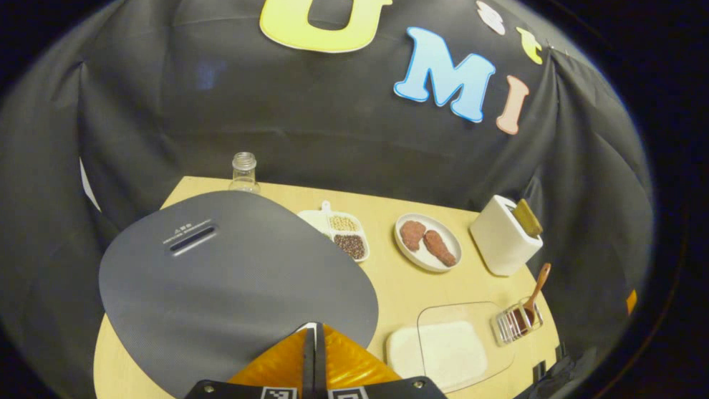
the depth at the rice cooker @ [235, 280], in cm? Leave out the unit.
14.6
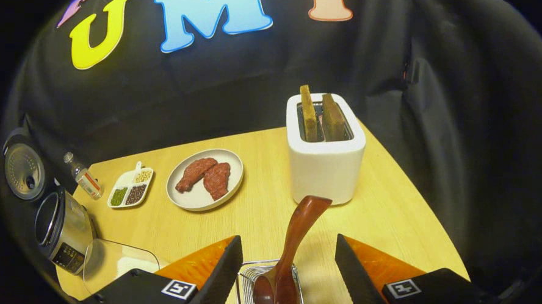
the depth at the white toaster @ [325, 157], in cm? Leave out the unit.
26.7
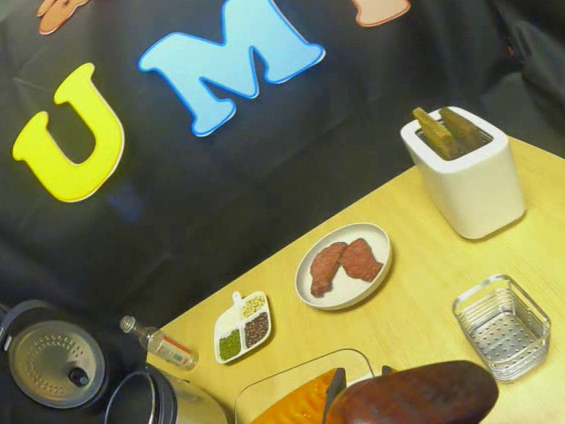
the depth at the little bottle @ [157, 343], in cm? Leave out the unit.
60.2
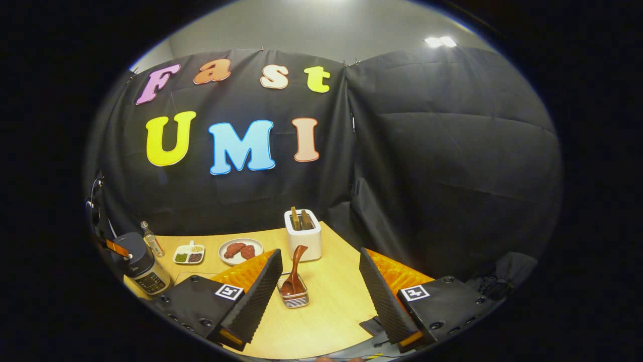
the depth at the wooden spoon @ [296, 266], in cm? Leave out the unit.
37.7
